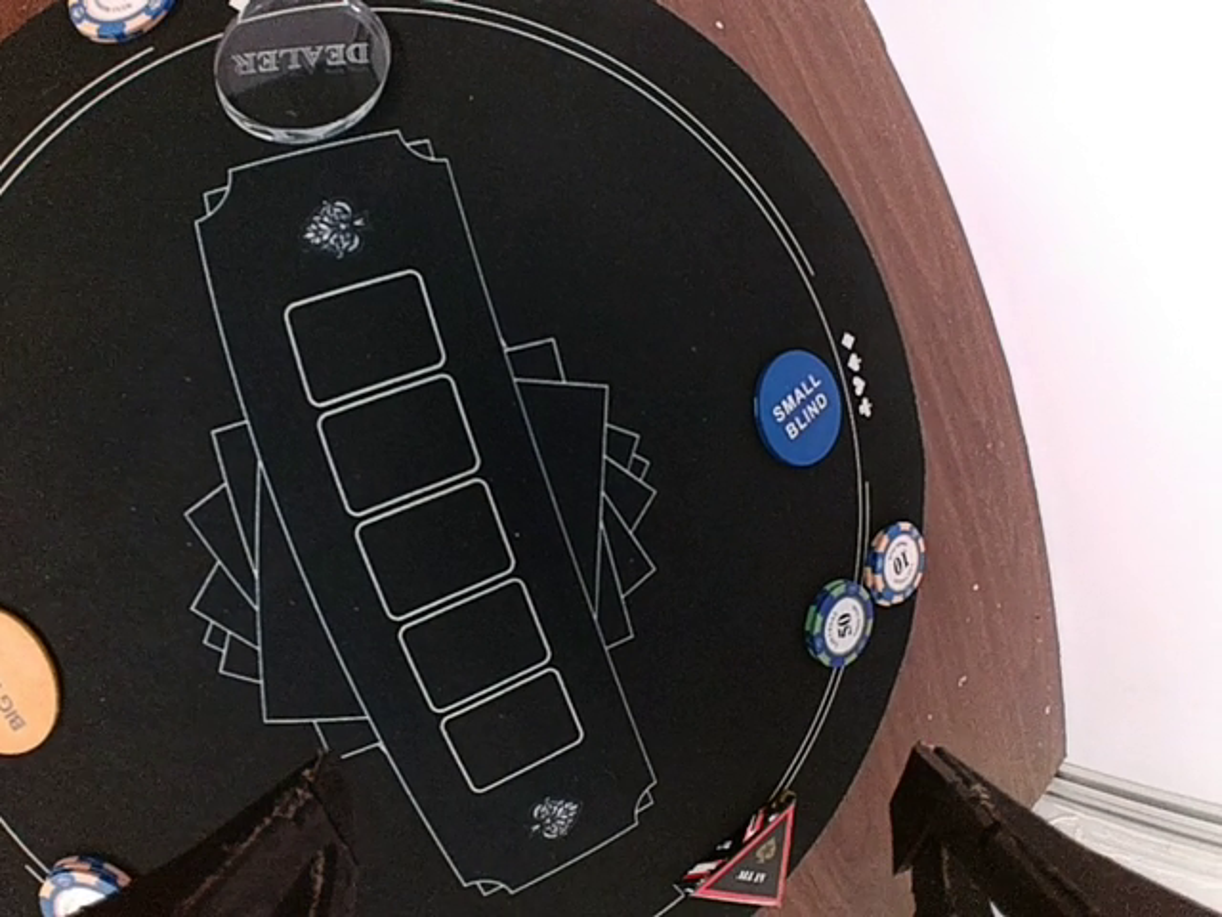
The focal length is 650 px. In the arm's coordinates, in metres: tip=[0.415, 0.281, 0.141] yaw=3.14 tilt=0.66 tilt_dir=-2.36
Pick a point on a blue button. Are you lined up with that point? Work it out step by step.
Blue button: at (795, 392)
Going straight down, the gripper lands at: (445, 637)
Gap right in the image ≈ 0.146 m
Gap up in the image ≈ 0.085 m
Image right, in the arm's axes = (cos(yaw), sin(yaw)) = (cos(3.14), sin(3.14)) = (-1.000, 0.002)
Image up, in the arm's axes = (-sin(yaw), cos(yaw)) = (-0.002, -1.000)
Move = gap right × image right + gap up × image up = 0.146 × (-1.000, 0.002) + 0.085 × (-0.002, -1.000) = (-0.146, -0.085) m
Goal = tip + move = (0.415, 0.281) + (-0.146, -0.085) = (0.269, 0.196) m
Length of the move = √((-0.146)² + (-0.085)²) = 0.169 m
Lined up (within 0.02 m)? 0.169 ≥ 0.02, so no
